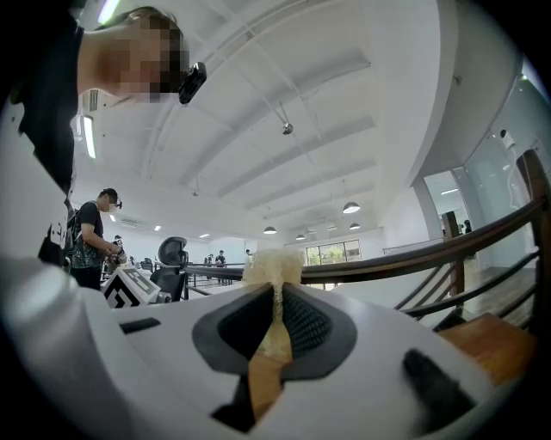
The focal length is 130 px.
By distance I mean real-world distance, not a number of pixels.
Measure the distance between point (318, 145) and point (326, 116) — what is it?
80.3 centimetres

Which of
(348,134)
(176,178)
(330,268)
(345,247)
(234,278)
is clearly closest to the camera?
(330,268)

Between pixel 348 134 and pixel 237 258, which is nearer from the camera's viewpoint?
pixel 348 134

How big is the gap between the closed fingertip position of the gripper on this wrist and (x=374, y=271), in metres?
0.47

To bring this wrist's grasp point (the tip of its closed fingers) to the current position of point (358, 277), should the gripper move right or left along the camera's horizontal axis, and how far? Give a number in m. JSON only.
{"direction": "right", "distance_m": 0.305}

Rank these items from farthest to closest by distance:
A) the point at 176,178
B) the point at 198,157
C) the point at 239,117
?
1. the point at 176,178
2. the point at 198,157
3. the point at 239,117

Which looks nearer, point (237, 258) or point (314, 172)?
point (314, 172)

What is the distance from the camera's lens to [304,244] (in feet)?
21.74

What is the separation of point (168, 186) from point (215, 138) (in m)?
2.66

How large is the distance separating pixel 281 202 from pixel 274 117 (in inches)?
155.04

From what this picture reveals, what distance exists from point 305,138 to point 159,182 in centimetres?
486.1

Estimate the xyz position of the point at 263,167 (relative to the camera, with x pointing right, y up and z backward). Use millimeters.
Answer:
(-499, 1725, -4005)

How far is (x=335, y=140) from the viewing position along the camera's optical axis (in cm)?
285.0

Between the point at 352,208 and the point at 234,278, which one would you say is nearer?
the point at 234,278

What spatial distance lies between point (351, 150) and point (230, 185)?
172.48 inches

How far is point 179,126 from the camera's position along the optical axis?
206.9cm

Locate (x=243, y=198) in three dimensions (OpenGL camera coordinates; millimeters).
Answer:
(-1588, 1001, -5684)

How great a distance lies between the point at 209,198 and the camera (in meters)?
5.26

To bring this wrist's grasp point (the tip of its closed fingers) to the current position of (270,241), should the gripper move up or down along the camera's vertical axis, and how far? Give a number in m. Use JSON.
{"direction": "down", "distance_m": 1.024}

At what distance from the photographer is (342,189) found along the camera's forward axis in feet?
16.79

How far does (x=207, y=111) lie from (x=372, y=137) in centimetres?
408.4

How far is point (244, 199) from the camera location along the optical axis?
5.83 metres

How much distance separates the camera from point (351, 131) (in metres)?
2.60

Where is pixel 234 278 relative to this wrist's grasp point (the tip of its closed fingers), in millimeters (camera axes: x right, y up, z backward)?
(-276, -328, -667)

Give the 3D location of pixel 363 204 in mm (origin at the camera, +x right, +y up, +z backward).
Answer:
(4337, 778, -5877)

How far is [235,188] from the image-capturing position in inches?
184.95

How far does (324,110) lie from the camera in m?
2.22
